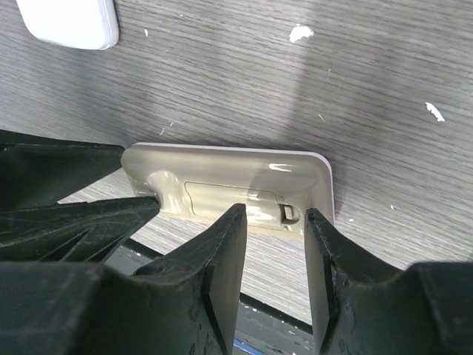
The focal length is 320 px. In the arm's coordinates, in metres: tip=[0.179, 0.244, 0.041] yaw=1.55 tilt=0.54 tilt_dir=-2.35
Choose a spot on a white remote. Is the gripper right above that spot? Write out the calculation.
White remote: at (75, 24)
Spot straight below the gripper: (284, 201)
Error right in the image ≈ -0.114 m
Error up in the image ≈ 0.077 m
Image right, in the arm's axes = (cos(yaw), sin(yaw)) = (cos(1.55), sin(1.55)) = (0.021, 1.000)
Image up, in the arm's axes = (-sin(yaw), cos(yaw)) = (-1.000, 0.021)
Move = error right · image right + error up · image up = -0.114 · (0.021, 1.000) + 0.077 · (-1.000, 0.021) = (-0.079, -0.112) m
Goal = tip + move = (0.179, 0.244) + (-0.079, -0.112) = (0.100, 0.132) m
Length of the move = √((-0.079)² + (-0.112)²) = 0.137 m
Lined up (within 0.02 m)? 0.137 ≥ 0.02, so no
